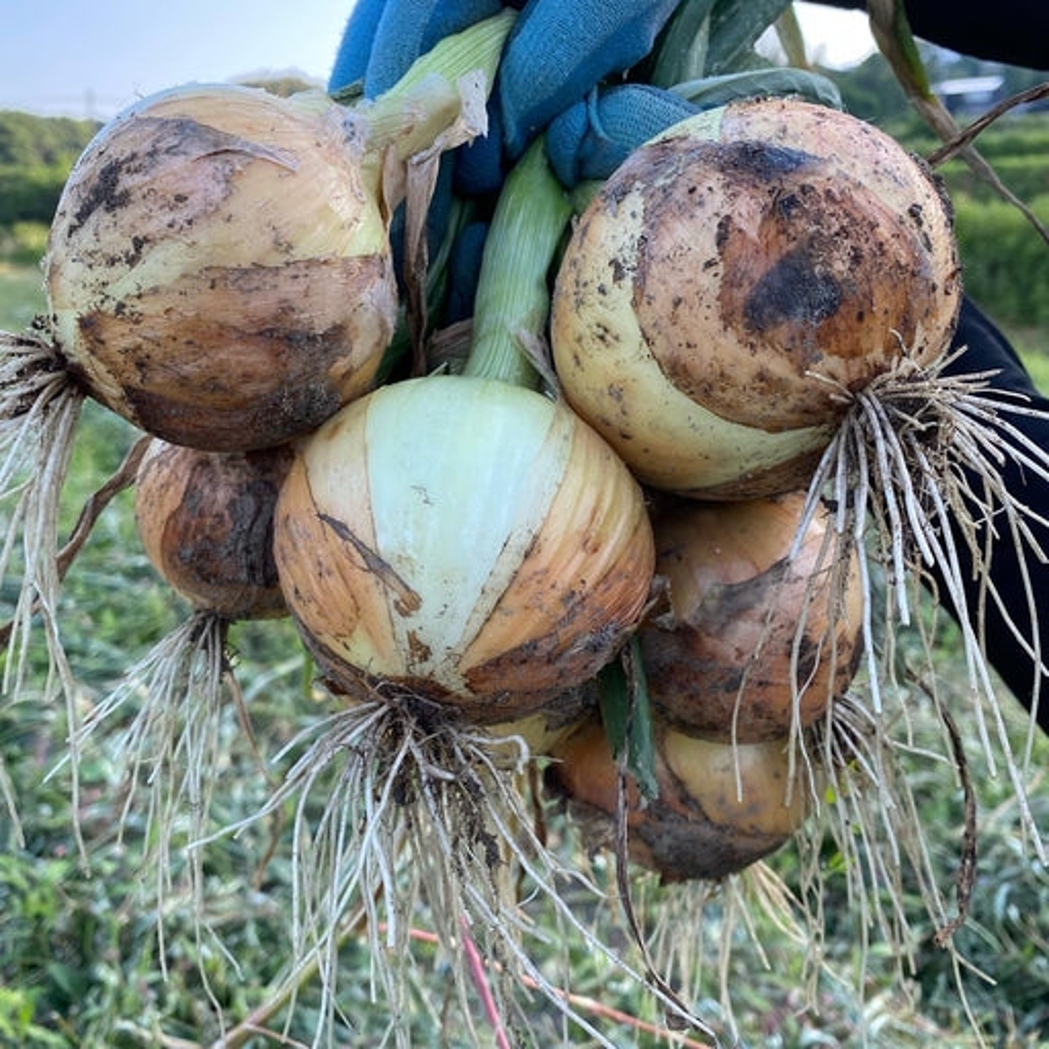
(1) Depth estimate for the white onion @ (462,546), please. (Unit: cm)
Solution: ~38.6 centimetres.
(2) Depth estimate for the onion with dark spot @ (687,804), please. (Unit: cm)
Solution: ~49.9 centimetres.
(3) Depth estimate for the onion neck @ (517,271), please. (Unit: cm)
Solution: ~44.0 centimetres.
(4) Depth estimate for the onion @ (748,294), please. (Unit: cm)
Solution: ~37.6 centimetres.
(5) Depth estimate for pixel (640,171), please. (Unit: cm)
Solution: ~39.4 centimetres.
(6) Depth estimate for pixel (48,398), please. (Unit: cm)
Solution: ~40.7 centimetres.
